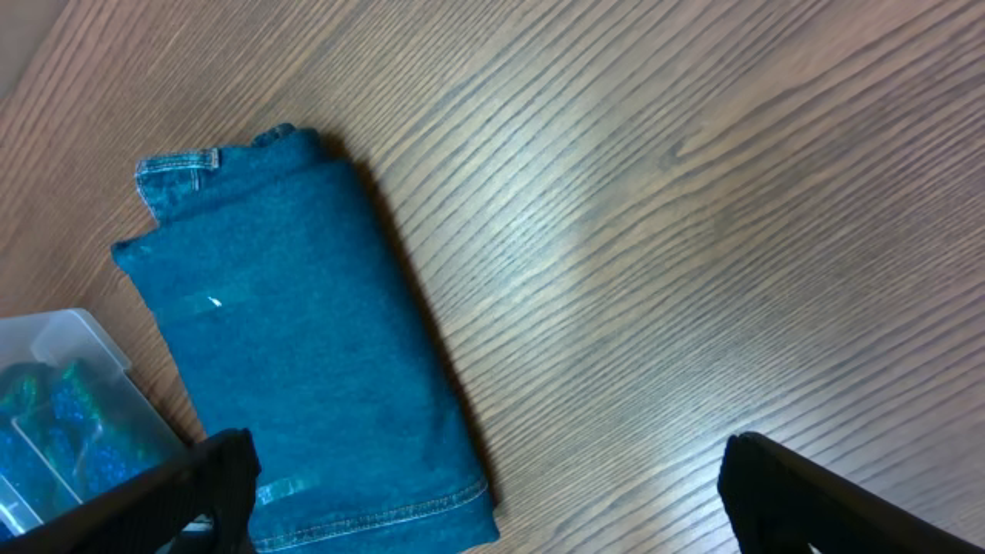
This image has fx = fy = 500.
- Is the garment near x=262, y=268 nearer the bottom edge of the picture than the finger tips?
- No.
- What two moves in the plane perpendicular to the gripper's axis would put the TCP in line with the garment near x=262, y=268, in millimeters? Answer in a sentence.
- Aligning the claw with the garment near x=262, y=268 in the gripper frame takes 142 mm to the left and 54 mm down.
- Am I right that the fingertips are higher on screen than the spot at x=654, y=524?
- Yes.
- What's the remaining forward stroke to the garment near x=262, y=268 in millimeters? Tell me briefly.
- About 211 mm.
